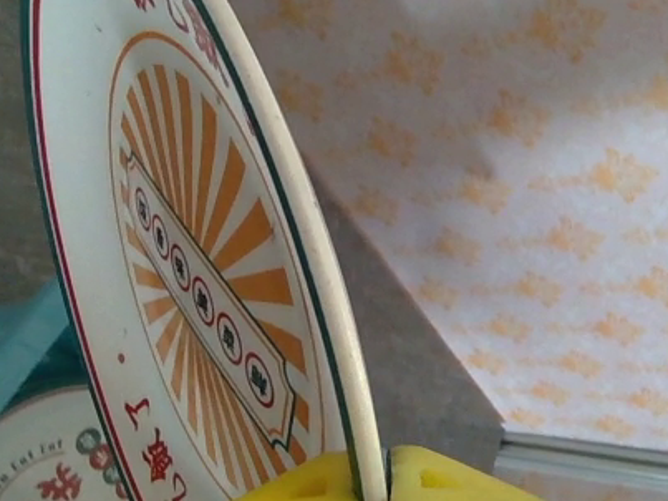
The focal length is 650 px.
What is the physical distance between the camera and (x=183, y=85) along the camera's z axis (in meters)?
0.131

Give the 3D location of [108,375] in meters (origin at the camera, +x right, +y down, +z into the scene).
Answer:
(-0.063, 0.035, 0.188)

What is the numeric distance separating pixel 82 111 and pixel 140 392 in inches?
3.01

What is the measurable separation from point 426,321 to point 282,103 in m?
0.331

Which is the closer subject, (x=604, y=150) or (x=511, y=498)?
(x=511, y=498)

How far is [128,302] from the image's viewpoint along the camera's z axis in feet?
0.593

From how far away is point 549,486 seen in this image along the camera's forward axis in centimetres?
89.7

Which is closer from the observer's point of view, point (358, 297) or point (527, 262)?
point (527, 262)

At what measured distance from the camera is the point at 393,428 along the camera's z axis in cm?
73.2

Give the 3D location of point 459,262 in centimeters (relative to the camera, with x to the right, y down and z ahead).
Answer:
(13.3, 1.3, 68.2)

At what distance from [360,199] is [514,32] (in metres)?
0.264

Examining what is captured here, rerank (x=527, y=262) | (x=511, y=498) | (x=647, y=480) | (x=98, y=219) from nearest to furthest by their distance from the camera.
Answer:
(x=511, y=498) → (x=98, y=219) → (x=527, y=262) → (x=647, y=480)

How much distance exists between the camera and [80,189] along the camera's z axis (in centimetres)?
17.6

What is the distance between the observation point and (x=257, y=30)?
0.547m

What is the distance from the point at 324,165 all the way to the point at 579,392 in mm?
429

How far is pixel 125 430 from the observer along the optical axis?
188 millimetres

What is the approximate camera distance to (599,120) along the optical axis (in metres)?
0.473
